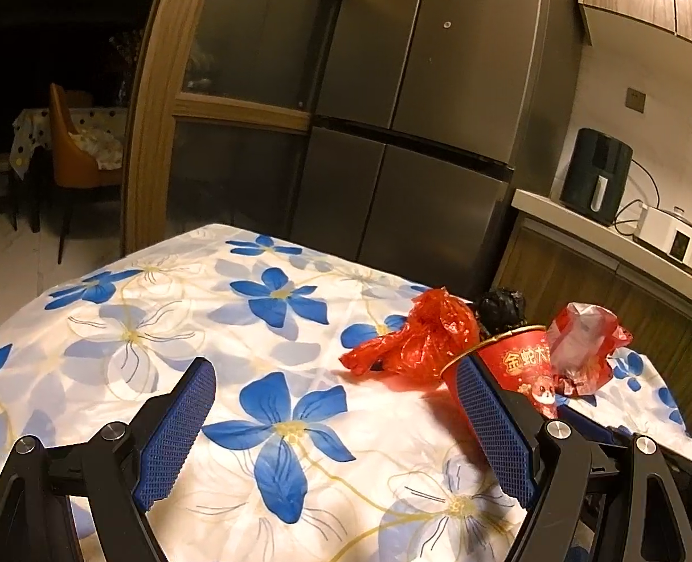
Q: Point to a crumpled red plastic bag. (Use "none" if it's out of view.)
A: (414, 343)
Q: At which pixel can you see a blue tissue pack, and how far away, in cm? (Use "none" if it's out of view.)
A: none
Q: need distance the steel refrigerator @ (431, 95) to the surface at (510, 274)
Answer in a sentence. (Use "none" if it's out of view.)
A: They're about 53.2 cm apart.
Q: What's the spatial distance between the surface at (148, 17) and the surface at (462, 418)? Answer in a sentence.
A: I get 113.3 cm.
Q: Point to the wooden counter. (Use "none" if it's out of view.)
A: (602, 243)
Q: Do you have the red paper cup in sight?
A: Yes.
